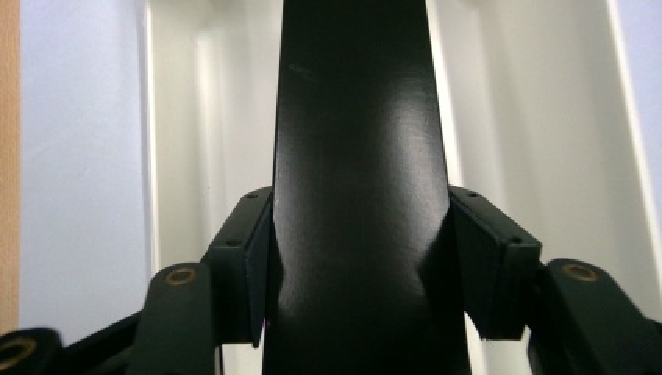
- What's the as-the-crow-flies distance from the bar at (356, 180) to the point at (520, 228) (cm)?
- Measured point to point, the bar at (356, 180) and the point at (520, 228) are 3.9 centimeters apart.
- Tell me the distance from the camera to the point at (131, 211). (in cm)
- The point at (131, 211) has a depth from the camera of 18.5 centimeters.
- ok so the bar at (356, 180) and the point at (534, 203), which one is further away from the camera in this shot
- Between the bar at (356, 180) and the point at (534, 203), the more distant from the lens is the point at (534, 203).
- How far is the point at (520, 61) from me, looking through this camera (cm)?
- The point at (520, 61) is at a depth of 19.3 centimeters.
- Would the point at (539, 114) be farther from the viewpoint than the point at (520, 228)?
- Yep.
